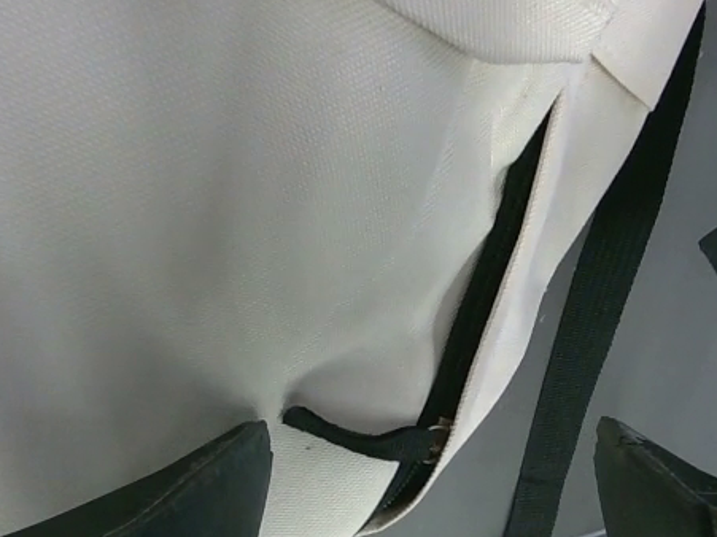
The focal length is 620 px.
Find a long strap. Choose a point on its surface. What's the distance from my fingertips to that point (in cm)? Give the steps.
Where the fingertips would meet: at (428, 433), depth ≈ 14.9 cm
Long strap: at (627, 213), depth ≈ 28.3 cm
Forward = object depth − fingertip depth = 28.3 − 14.9 = 13.4 cm
Right of the fingertips ≈ 9.1 cm
Down from the fingertips ≈ -8.3 cm
Straight-line distance = √(forward² + right² + down²) = √(13.4² + 9.1² + (-8.3)²) = 18.2 cm
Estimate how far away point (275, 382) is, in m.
0.150
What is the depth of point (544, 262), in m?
0.198
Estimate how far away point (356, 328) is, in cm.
15.5
